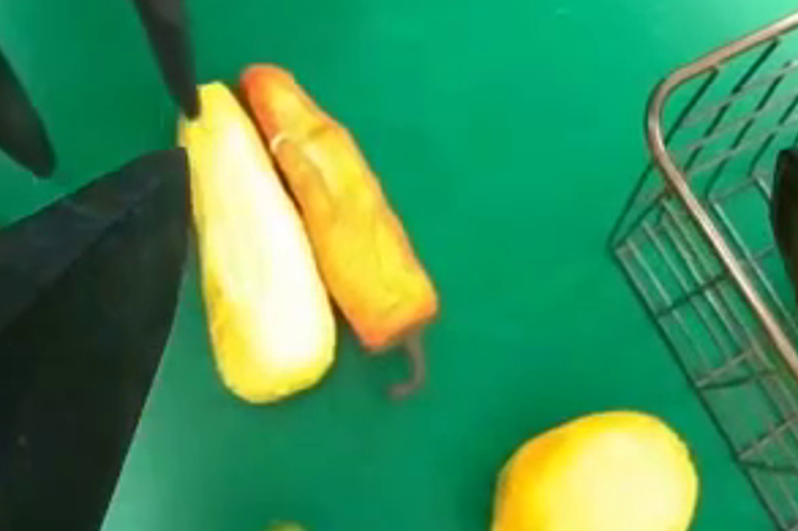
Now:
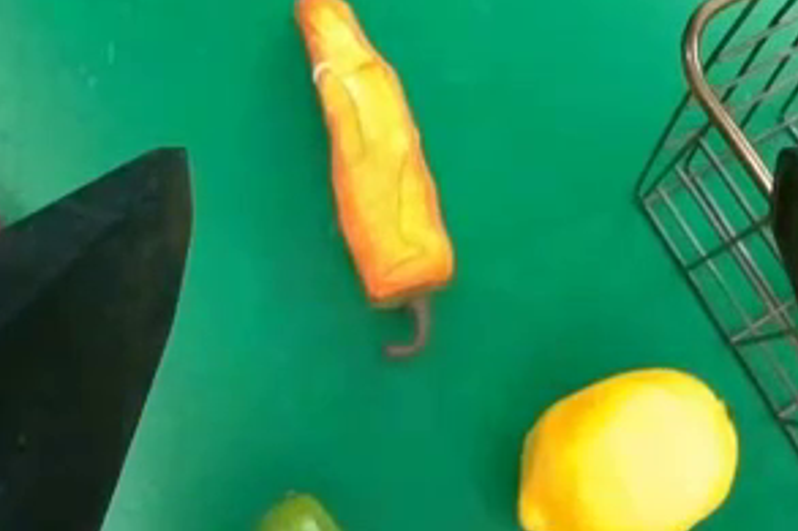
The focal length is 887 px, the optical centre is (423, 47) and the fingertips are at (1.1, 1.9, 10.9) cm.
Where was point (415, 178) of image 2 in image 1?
[388, 232]
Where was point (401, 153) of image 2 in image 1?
[370, 210]
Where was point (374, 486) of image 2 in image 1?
[358, 516]
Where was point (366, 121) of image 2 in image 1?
[331, 182]
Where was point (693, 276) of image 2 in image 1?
[662, 323]
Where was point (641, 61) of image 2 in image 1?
[615, 119]
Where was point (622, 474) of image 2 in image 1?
[591, 506]
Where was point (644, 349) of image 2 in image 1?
[611, 393]
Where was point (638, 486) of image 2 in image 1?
[604, 518]
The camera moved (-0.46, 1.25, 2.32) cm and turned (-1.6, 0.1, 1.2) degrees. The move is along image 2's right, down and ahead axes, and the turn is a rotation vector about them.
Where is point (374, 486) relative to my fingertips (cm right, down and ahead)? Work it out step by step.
In image 1: (358, 516)
Lens distortion: small
With the camera's turn undone = (358, 516) rotated by (1.6, -0.1, -1.2) degrees = (367, 486)
Shift in x = 367 - 374 = -7 px, too small to triangulate
Estimated depth ~ 27.9 cm
Right of the camera = (x - centre x) * depth / focal length = (374 - 423) * 27.9 / 887 = -1.5 cm
Down from the camera = (y - centre y) * depth / focal length = (486 - 47) * 27.9 / 887 = 13.8 cm
From the fingertips = (right, down, depth) - fingertips = (-1.5, 13.8, 27.9) - (1.1, 1.9, 10.9) = (-2.6, 11.9, 17.0) cm
Between the fingers? no
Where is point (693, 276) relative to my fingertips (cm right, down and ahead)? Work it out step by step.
In image 1: (662, 323)
Lens distortion: small
With the camera's turn undone = (662, 323) rotated by (1.6, -0.1, -1.2) degrees = (664, 291)
Shift in x = 664 - 693 = -29 px
Pixels from centre = 664 - 423 = 241 px
Depth = (focal length * move right - pixels from centre * move ahead) / shift = (887 * (-0.46) - 241 * 2.32) / (-29) = (-408.02 - 559.12) / (-29) = -967.14 / (-29) = 33.3 cm
Right of the camera = (x - centre x) * depth / focal length = (693 - 423) * 33.3 / 887 = 10.1 cm
Down from the camera = (y - centre y) * depth / focal length = (276 - 47) * 33.3 / 887 = 8.6 cm
From the fingertips = (right, down, depth) - fingertips = (10.1, 8.6, 33.3) - (1.1, 1.9, 10.9) = (9.0, 6.7, 22.4) cm
Between the fingers? no
